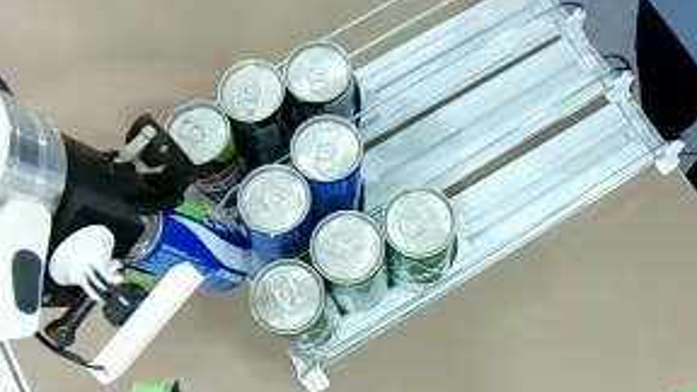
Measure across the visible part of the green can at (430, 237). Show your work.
Real size ≈ 4.8 cm
Edges: (386, 237), (456, 237)
Apparent size = 456 − 386 = 70 px
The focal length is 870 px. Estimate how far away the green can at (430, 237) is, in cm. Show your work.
Depth = focal length × real size ÷ apparent size = 870 × 4.8 ÷ 70 = 59.7 cm
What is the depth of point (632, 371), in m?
0.698
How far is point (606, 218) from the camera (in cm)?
74.1
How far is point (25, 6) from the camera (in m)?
0.823
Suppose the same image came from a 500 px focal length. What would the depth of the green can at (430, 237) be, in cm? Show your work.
Depth = focal length × real size ÷ apparent size = 500 × 4.8 ÷ 70 = 34.3 cm
